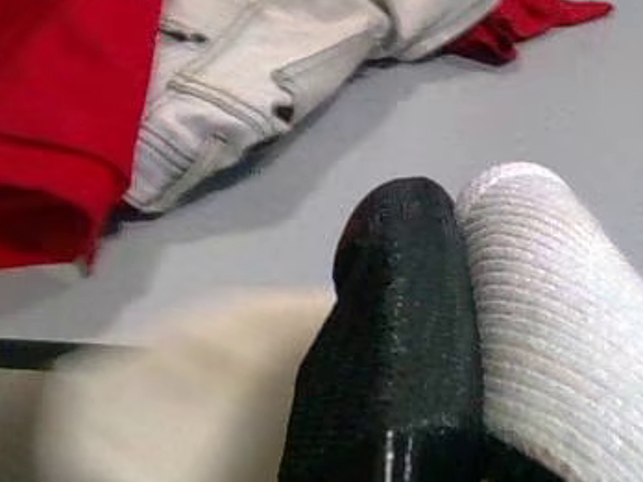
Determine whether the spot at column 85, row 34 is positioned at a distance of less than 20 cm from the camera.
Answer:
No
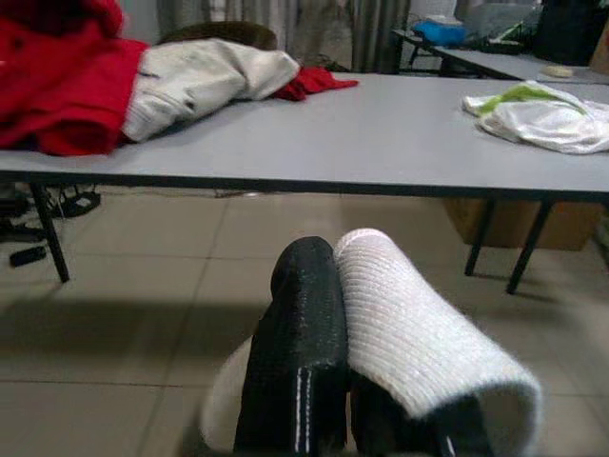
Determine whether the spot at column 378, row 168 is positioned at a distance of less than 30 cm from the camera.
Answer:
No
